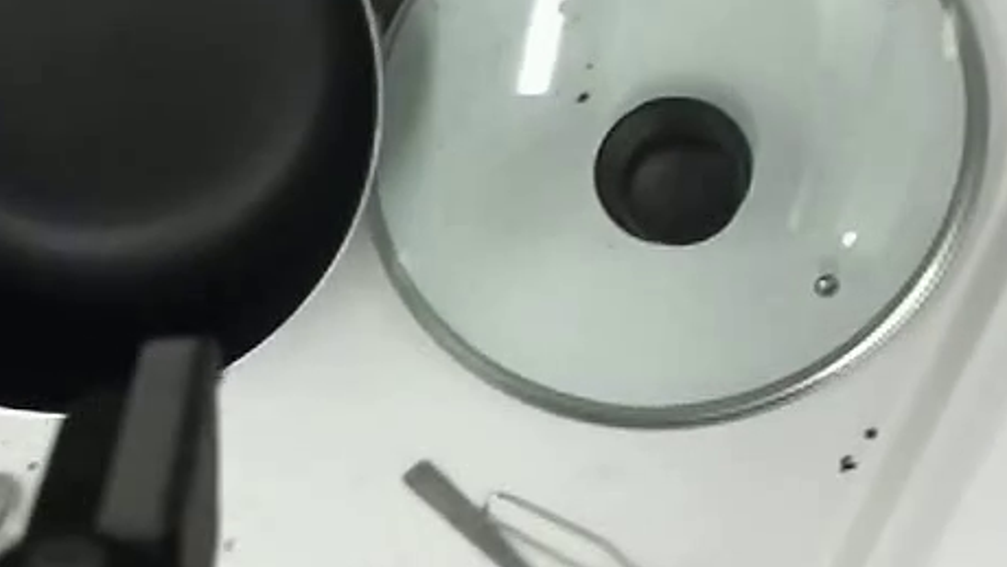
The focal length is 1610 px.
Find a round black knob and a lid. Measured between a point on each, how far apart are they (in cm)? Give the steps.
Round black knob: pixel (670, 149), depth: about 62.3 cm
Lid: pixel (681, 58), depth: about 64.6 cm
Gap across the image: about 3.9 cm
Depth gap = 64.6 - 62.3 = 2.3 cm
Total distance = sqrt(gap across the image^2 + depth gap^2) = sqrt(3.9^2 + 2.3^2) = 4.5 cm
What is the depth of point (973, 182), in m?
0.650
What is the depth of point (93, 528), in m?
0.122
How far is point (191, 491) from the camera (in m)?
0.131
